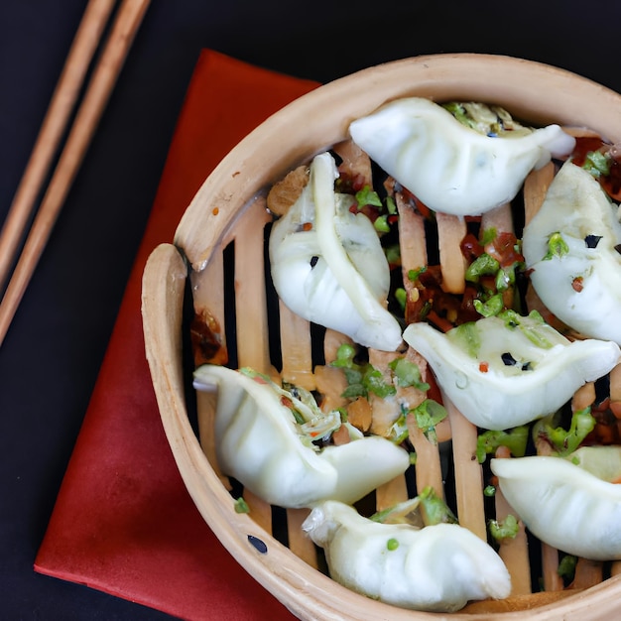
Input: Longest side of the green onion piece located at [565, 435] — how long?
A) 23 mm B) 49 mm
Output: A
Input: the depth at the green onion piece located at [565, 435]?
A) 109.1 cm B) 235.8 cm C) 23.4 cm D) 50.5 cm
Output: D
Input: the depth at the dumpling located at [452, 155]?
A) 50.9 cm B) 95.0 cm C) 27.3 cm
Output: A
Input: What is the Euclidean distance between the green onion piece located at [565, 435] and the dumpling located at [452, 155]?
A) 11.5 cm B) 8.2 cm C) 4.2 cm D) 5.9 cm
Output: A
